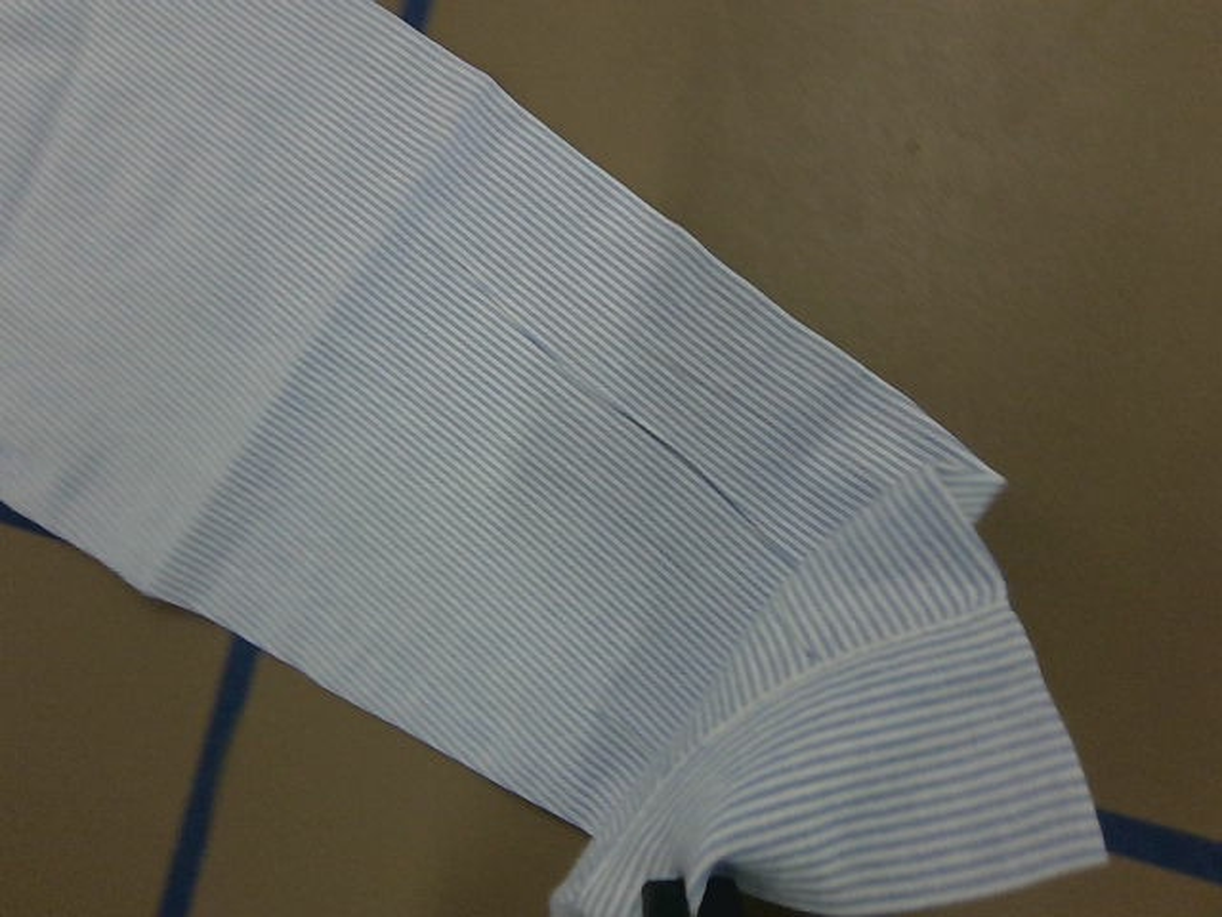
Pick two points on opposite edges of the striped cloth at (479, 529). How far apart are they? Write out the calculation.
Actual span ≈ 16.3 cm
Endpoints: (351, 701), (694, 243)
Span in pixels = √((694 - 351)² + (701 - 243)²) = 572 px
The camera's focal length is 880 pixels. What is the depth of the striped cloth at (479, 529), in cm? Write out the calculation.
Depth = focal length · actual span / span in pixels = 880 · 16.3 / 572 = 25.1 cm
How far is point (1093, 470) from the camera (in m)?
0.23
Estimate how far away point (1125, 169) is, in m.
0.24
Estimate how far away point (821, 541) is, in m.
0.23
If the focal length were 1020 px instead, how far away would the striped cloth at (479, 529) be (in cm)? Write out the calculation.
Depth = focal length · actual span / span in pixels = 1020 · 16.3 / 572 = 29.1 cm
